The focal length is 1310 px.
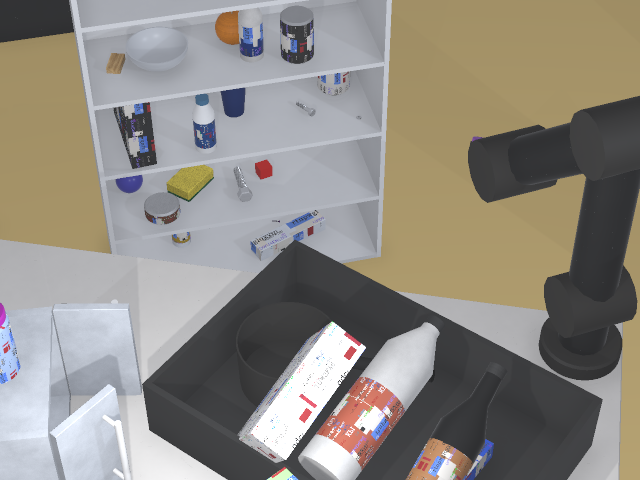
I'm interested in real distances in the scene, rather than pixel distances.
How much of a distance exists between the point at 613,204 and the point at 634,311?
257 millimetres

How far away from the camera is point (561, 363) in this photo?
2.200 meters

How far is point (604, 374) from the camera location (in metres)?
2.211

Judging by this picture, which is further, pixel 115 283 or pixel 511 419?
pixel 115 283

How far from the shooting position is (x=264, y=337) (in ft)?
7.380

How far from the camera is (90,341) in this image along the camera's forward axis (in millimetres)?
2093

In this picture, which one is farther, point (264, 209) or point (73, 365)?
point (264, 209)

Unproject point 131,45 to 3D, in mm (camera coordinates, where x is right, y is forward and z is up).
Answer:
(-419, 2904, 432)

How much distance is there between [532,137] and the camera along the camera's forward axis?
2070 mm

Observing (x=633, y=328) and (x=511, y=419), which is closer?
(x=511, y=419)

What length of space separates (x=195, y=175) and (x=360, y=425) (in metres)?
1.385

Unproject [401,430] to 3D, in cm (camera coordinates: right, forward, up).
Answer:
(13.3, 213.7, -31.2)

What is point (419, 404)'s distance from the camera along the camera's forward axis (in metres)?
2.175

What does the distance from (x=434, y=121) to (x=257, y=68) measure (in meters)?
0.960

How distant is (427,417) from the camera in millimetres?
2156

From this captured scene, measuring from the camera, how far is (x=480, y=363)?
2152 millimetres

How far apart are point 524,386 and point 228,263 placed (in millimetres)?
1340
